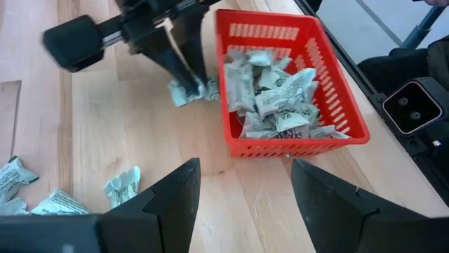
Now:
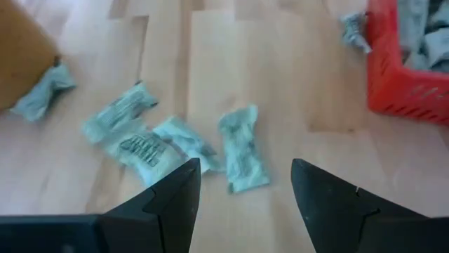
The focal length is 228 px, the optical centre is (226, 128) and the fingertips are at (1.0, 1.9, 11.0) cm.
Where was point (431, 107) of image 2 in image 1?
[266, 152]
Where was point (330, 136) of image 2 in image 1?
[207, 179]
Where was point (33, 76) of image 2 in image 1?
out of view
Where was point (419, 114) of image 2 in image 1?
[264, 155]
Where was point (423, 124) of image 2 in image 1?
[271, 157]
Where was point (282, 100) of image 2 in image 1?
[162, 157]
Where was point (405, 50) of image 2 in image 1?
[243, 110]
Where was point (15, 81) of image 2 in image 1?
out of view
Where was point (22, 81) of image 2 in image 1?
out of view
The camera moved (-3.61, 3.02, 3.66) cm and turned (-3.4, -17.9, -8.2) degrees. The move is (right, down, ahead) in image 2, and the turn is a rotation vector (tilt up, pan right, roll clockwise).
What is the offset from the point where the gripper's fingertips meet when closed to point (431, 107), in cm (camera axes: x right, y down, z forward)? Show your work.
In image 1: (266, 152)
Lens distortion: small
Without the rotation = (266, 152) rotated by (3.4, 17.9, 8.2) degrees = (342, 152)
Parallax in x = 342 − 431 = -89 px
Pixels from centre = 342 − 226 = 116 px
Depth = (focal length × move right − pixels from centre × move ahead) / parallax = (228 × (-3.61) − 116 × 3.66) / (-89) = (-823.08 − 424.56) / (-89) = -1247.64 / (-89) = 14.0 cm
Right of the camera ≈ 12.8 cm
Down from the camera ≈ -1.3 cm
Offset = (right, down, depth) − fingertips = (12.8, -1.3, 14.0) − (1.0, 1.9, 11.0) = (11.8, -3.2, 3.0) cm
Between the fingers? no
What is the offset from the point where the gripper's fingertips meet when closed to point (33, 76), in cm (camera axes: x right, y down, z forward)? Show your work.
In image 1: out of view, so can't triangulate
Estimated depth ≈ 18.5 cm
Right of the camera ≈ -15.9 cm
Down from the camera ≈ -4.3 cm
Offset = (right, down, depth) − fingertips = (-15.9, -4.3, 18.5) − (1.0, 1.9, 11.0) = (-16.9, -6.2, 7.5) cm
Between the fingers? no
